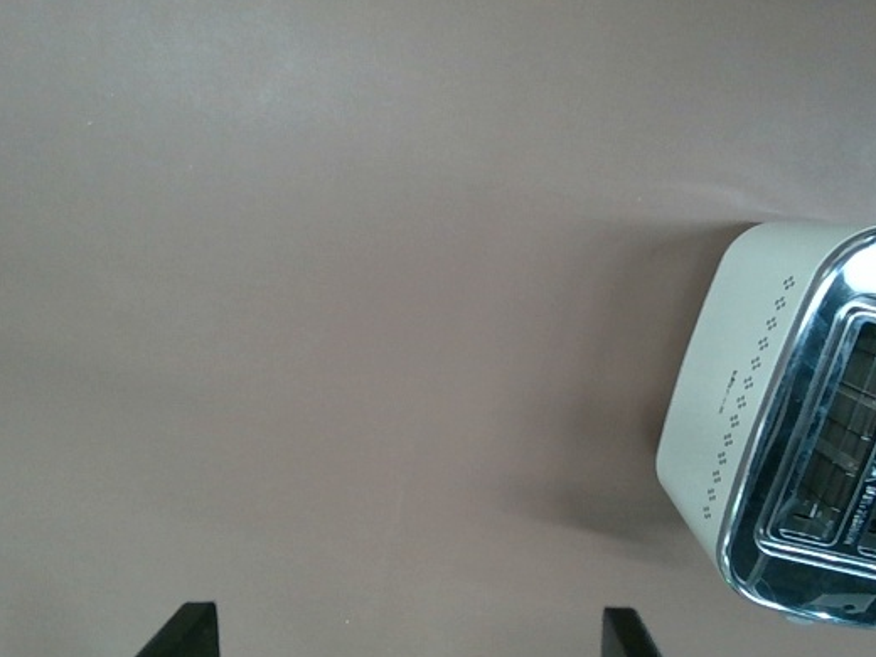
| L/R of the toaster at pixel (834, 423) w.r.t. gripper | right |
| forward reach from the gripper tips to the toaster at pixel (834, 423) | 9.7 inches |
